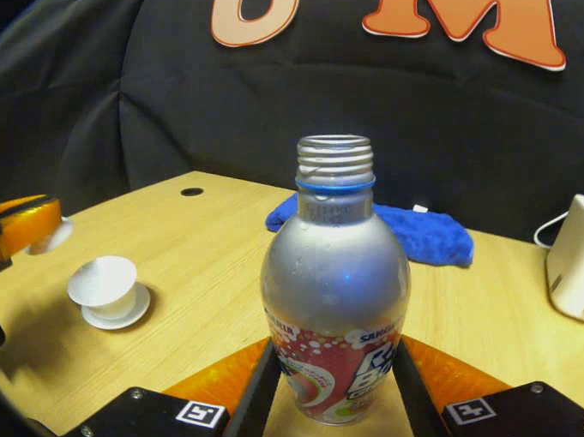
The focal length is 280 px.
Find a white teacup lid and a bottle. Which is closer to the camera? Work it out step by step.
White teacup lid: at (117, 275), depth ≈ 23.7 cm
Bottle: at (334, 268), depth ≈ 8.7 cm
Depths: 8.7 < 23.7
Closer to the camera: bottle
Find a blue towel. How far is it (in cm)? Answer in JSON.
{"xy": [434, 238], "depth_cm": 43.6}
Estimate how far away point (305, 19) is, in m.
0.409
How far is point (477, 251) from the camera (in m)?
0.448
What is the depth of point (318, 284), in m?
0.087
